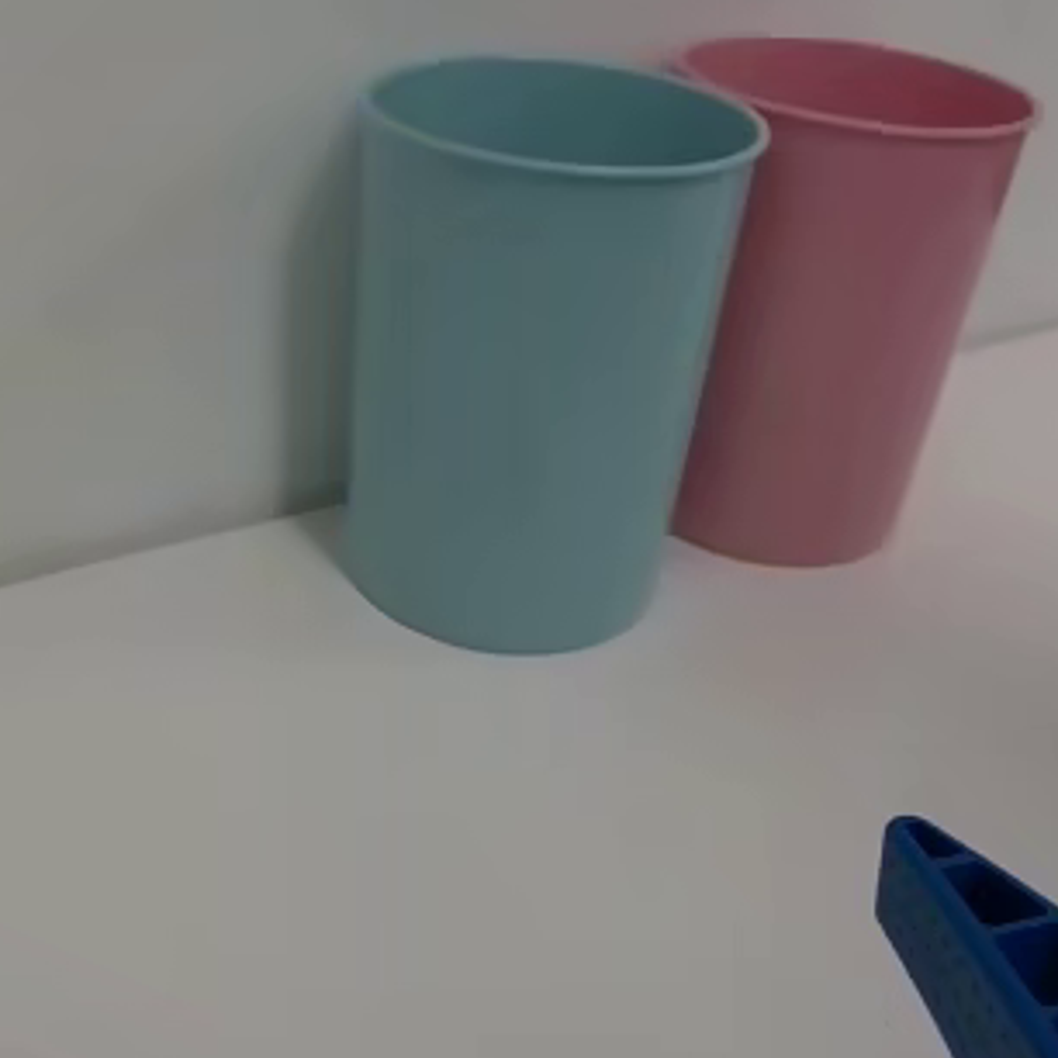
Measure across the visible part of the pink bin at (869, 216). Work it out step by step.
Actual span ≈ 25.8 cm
Edge pixels: (855, 46), (855, 558)
Span in pixels = 558 − 46 = 512 px
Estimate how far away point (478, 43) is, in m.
0.606
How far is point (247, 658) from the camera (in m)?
0.586
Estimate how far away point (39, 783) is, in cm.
51.4
